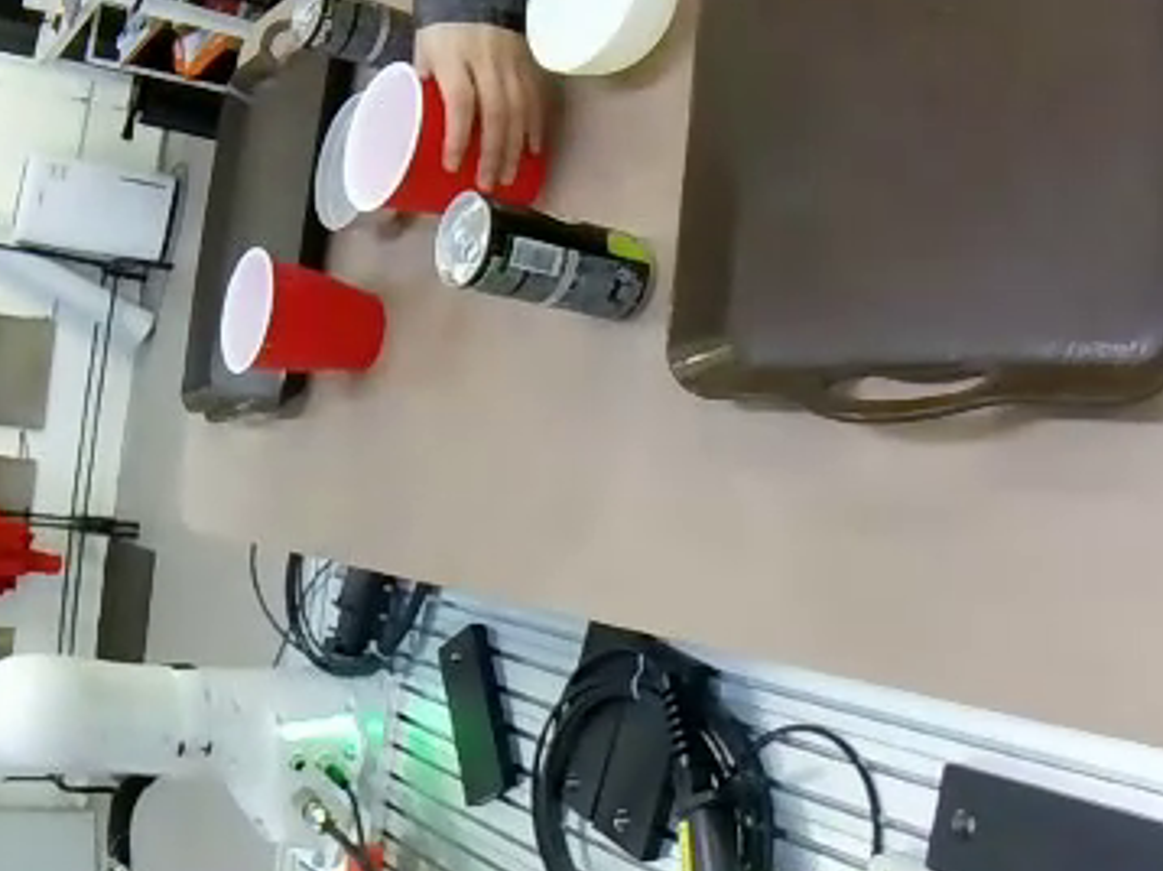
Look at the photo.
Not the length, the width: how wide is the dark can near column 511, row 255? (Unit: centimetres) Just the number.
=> 4.8
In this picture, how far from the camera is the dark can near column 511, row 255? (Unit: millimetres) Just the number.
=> 595
